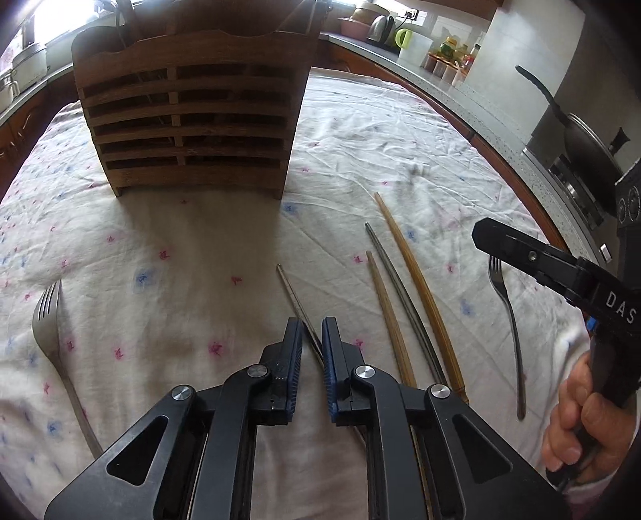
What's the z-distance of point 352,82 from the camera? About 40.4 centimeters.
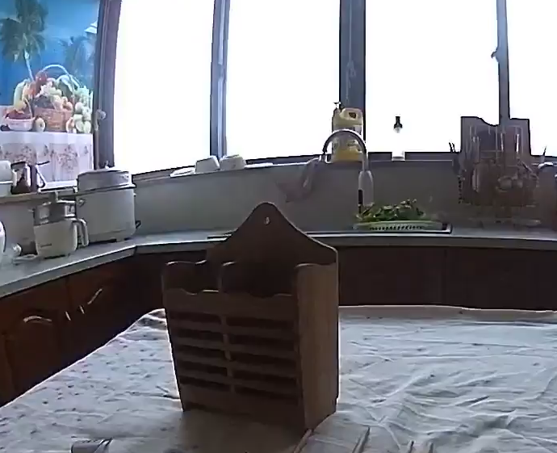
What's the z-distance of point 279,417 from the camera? About 39.1 centimeters.
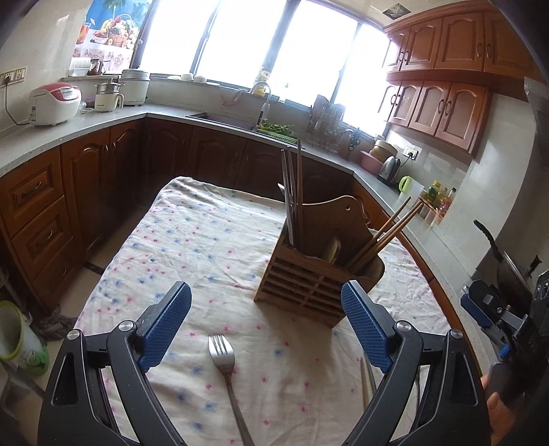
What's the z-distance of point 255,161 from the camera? About 127.1 centimeters.
